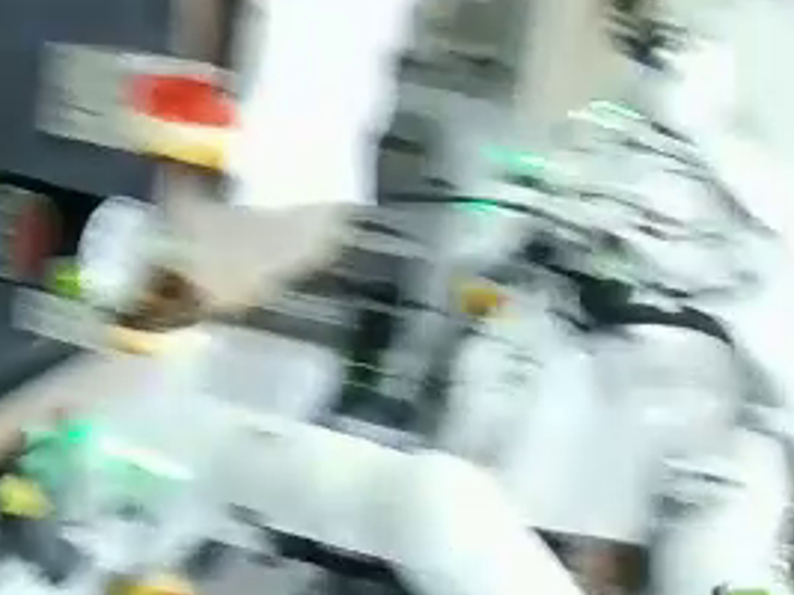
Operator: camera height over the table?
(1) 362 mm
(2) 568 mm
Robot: 1
